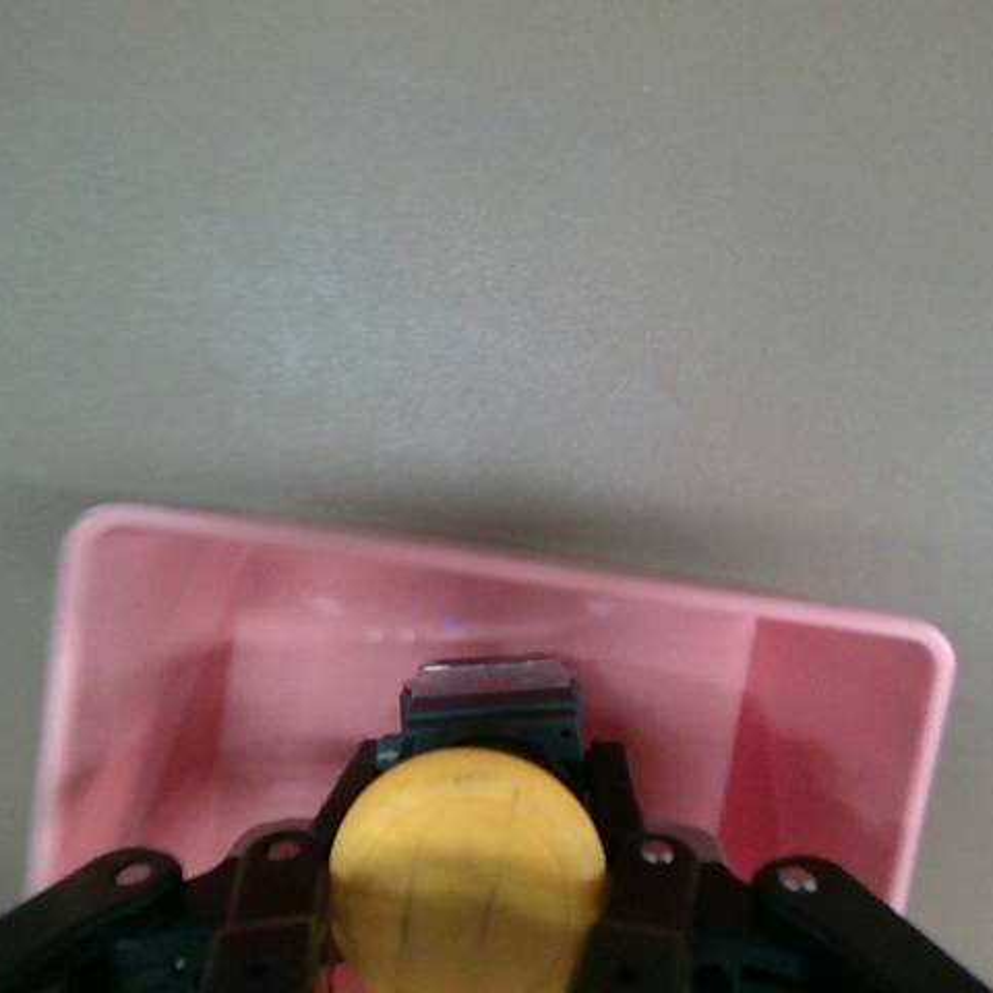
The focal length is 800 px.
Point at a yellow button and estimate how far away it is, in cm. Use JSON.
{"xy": [468, 851], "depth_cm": 10.5}
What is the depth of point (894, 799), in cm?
14.5
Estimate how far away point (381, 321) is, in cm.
18.7
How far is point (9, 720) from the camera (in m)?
0.184
